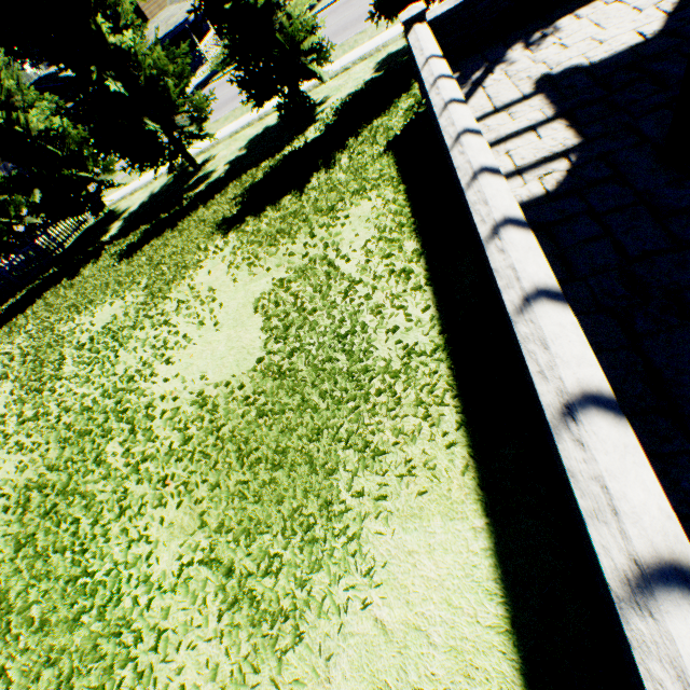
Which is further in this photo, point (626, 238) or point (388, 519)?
point (626, 238)

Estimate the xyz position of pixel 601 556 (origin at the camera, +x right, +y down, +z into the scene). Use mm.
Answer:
(1183, 979, 1594)

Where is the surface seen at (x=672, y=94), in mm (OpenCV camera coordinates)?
(3655, -2800, 3854)

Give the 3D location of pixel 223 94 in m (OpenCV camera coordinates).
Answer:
(-7.31, -15.11, 20.80)

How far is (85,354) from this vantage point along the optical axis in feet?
24.2

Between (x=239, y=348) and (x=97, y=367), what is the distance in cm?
376

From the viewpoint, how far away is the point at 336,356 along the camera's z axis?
4.16m

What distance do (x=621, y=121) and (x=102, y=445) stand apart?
26.2 ft

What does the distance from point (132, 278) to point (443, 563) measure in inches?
385

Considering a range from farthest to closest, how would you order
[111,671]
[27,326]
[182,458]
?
[27,326] → [182,458] → [111,671]

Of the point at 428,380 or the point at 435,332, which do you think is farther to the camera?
the point at 435,332

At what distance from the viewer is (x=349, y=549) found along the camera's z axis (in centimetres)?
287

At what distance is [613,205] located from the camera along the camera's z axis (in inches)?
135

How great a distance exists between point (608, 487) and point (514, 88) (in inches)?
234

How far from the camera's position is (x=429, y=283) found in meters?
4.09

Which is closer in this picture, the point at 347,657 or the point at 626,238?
the point at 347,657

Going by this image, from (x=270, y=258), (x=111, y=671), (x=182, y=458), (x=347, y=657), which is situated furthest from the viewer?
(x=270, y=258)

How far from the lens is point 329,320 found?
4590mm

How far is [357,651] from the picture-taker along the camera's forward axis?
2486 mm

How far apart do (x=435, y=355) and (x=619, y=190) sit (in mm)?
2496

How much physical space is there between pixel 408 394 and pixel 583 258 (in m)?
2.10

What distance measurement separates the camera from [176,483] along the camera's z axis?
4121 millimetres

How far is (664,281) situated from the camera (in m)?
2.85
